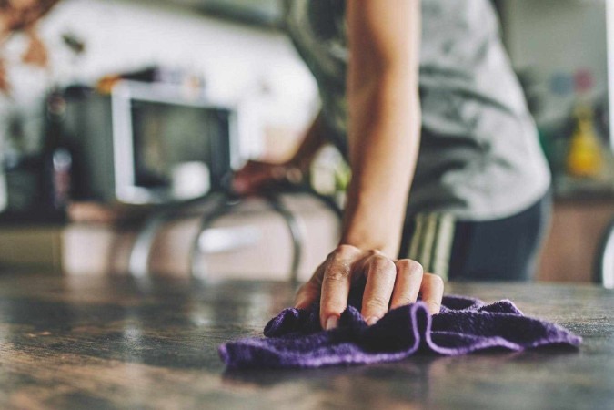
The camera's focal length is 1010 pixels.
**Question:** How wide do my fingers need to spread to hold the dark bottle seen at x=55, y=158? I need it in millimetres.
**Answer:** Around 62 millimetres, I'd say.

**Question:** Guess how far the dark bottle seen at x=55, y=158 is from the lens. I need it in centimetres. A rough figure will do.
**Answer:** Estimated at 222 centimetres.

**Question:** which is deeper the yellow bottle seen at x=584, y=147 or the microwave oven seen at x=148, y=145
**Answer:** That's the yellow bottle.

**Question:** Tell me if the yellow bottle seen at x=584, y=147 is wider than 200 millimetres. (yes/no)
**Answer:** No.

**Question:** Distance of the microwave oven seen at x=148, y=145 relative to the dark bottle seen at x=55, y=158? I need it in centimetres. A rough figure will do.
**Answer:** My estimate is 36 centimetres.

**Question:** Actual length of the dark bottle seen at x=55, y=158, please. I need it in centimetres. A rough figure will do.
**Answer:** It's 26 centimetres long.

